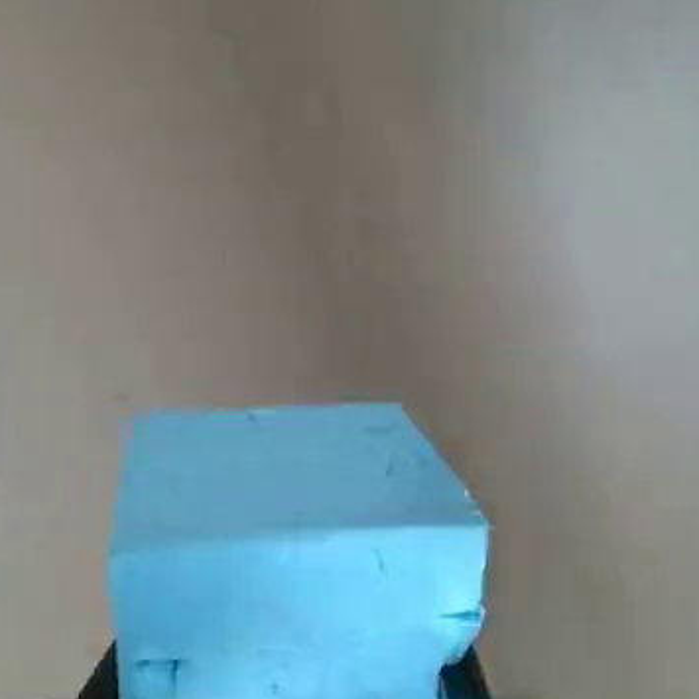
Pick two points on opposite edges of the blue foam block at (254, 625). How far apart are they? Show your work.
Real size ≈ 5.8 cm
Endpoints: (116, 631), (480, 617)
Size in pixels = √((480 - 116)² + (631 - 617)²) = 364 px
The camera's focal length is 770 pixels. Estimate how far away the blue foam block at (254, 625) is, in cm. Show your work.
Depth = focal length · real size / size in pixels = 770 · 5.8 / 364 = 12.3 cm
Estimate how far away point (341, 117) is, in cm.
34.7
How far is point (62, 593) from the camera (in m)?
0.402
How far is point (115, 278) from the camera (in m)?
0.352
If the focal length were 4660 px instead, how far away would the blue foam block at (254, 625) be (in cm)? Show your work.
Depth = focal length · real size / size in pixels = 4660 · 5.8 / 364 = 74.3 cm
